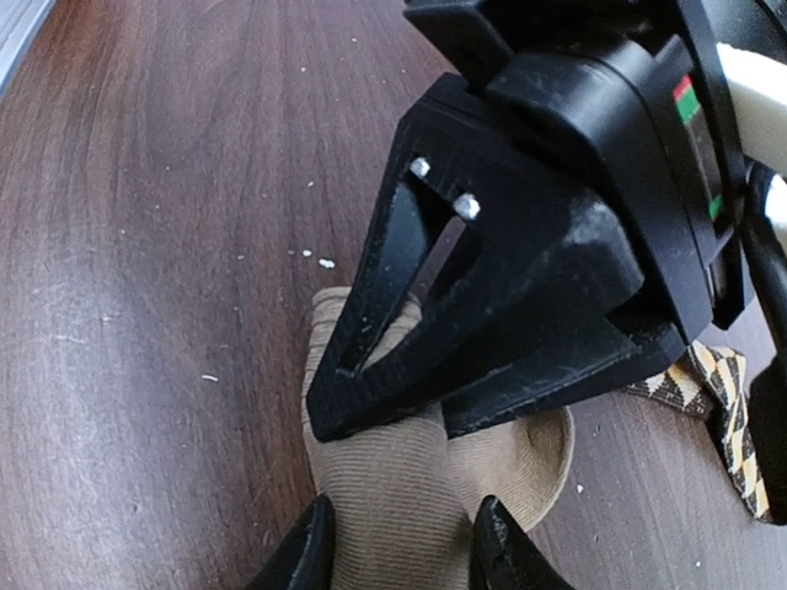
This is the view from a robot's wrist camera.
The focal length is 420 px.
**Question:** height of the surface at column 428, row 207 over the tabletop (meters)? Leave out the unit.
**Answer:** 0.048

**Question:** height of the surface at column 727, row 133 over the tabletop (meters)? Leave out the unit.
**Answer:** 0.105

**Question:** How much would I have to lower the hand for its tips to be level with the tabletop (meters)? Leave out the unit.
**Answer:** 0.015

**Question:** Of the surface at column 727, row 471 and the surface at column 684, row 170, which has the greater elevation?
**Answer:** surface at column 684, row 170

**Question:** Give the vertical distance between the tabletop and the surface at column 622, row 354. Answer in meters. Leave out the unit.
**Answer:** 0.066

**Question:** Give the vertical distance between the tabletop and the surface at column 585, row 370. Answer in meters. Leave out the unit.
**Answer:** 0.059

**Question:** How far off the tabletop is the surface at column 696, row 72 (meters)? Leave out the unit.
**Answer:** 0.108

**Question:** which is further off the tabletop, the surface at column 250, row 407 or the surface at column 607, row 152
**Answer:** surface at column 607, row 152

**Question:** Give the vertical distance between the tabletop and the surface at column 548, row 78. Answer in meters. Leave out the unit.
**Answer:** 0.096

